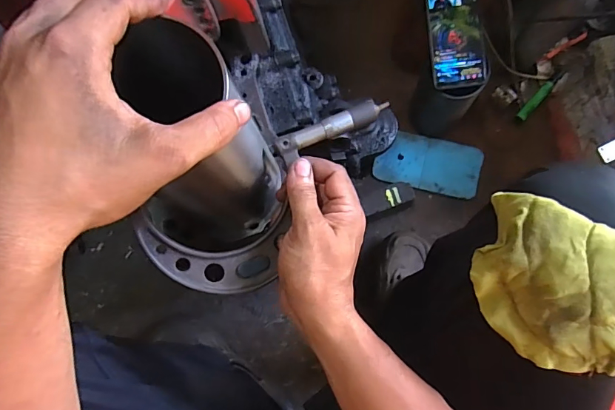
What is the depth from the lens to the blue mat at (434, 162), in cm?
75.2
